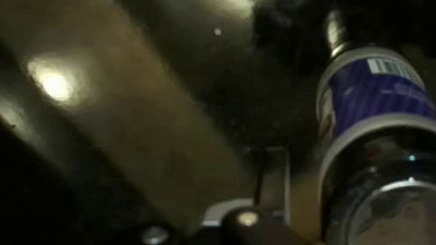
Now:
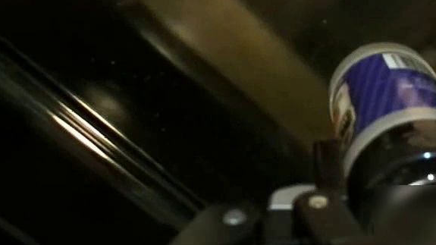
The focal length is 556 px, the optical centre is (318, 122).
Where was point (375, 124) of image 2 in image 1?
moved
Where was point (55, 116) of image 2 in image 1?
out of view
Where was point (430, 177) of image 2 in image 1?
moved
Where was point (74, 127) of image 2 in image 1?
out of view
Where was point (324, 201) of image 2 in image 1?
on the gripper
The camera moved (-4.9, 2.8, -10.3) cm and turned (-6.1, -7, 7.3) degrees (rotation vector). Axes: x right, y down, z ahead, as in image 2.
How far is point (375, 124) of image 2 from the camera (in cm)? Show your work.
In image 1: it moved, so can't triangulate
Depth ≈ 17.4 cm
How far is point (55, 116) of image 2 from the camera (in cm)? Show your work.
In image 1: out of view, so can't triangulate
Depth ≈ 38.1 cm
